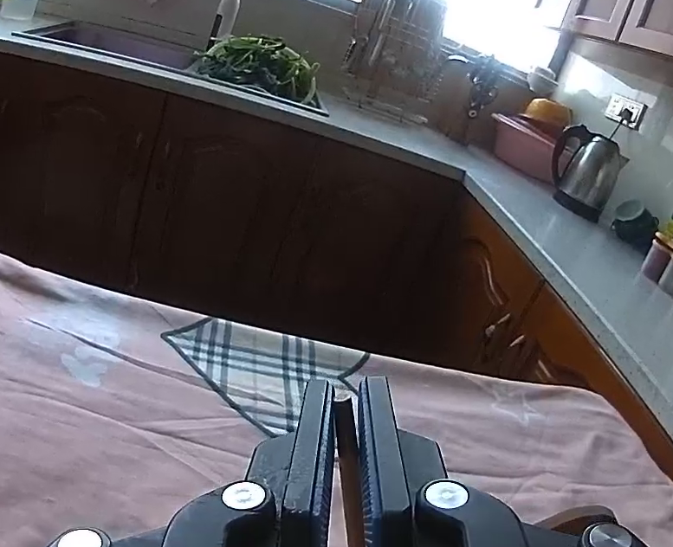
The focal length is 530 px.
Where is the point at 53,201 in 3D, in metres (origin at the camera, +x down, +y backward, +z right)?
(-0.171, -1.162, -0.687)

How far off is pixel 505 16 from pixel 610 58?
428 millimetres

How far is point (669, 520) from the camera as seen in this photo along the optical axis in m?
0.408

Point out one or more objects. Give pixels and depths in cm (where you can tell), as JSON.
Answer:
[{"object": "pink cloth", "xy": [2, 407], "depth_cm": 29.9}, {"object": "kettle", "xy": [591, 164], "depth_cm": 129.2}, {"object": "wooden chopstick", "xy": [348, 496]}]

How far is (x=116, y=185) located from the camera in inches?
45.99

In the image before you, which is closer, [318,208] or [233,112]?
[233,112]

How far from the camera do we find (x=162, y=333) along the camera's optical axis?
435 millimetres

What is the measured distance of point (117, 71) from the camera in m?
1.031

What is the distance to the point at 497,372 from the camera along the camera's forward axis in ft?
3.032

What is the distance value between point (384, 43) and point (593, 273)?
2.982 ft

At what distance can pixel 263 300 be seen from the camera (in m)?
1.364

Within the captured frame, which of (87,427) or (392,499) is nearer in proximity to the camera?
(392,499)

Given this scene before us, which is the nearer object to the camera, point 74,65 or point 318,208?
point 74,65

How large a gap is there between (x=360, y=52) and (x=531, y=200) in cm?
63.2

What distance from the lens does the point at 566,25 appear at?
136.7cm

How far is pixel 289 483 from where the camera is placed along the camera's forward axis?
0.086m

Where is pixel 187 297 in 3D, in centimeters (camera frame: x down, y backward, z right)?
(6.2, -133.9, -38.2)

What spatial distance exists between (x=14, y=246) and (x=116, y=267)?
0.290 metres
